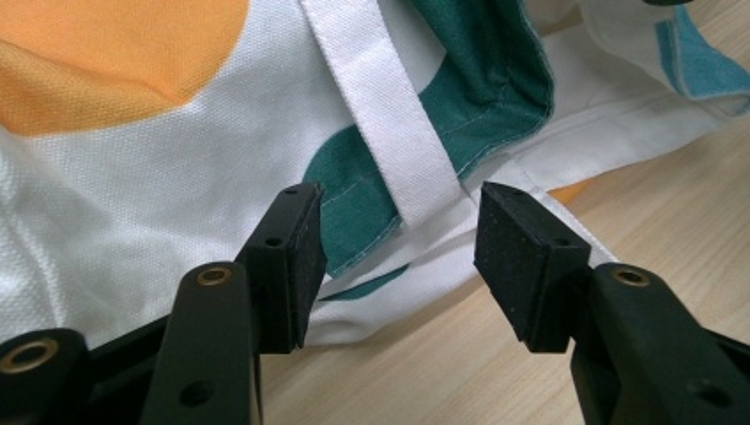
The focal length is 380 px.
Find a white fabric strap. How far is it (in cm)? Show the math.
Pixel: (347, 23)
Opposite edges: (353, 115), (413, 88)
Size in pixels = √((413 − 353)² + (115 − 88)²) = 66 px
Actual size ≈ 2.3 cm
Distance from the camera = focal length × actual size / size in pixels = 380 × 2.3 / 66 = 13.2 cm
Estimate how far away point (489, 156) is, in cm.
15.1
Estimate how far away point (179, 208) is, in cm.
11.5
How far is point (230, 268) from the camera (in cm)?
7.3
